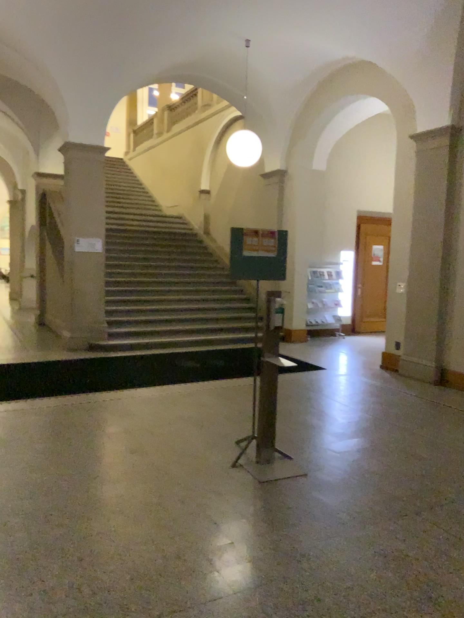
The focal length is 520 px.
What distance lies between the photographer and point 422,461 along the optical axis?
4074mm

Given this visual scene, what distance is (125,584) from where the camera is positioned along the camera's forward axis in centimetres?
247

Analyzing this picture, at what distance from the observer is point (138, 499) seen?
3303 millimetres

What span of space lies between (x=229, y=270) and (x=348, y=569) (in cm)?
224

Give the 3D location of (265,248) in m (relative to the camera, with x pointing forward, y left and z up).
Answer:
(4.04, -0.27, 0.42)

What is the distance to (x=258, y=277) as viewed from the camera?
4062 millimetres

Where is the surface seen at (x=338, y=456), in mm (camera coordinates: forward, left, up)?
(4113, -856, -1230)

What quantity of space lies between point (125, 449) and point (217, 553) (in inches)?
63.5

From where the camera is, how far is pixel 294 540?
2893 mm

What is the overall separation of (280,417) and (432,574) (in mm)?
2432

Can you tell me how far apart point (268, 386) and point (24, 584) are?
2.01m

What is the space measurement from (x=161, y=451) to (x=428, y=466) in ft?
6.83

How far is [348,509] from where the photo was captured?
3.26m

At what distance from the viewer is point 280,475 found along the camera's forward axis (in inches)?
147

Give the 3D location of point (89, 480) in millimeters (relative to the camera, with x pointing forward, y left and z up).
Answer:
(3564, 978, -1233)

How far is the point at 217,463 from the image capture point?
393cm

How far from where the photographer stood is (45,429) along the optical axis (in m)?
4.55
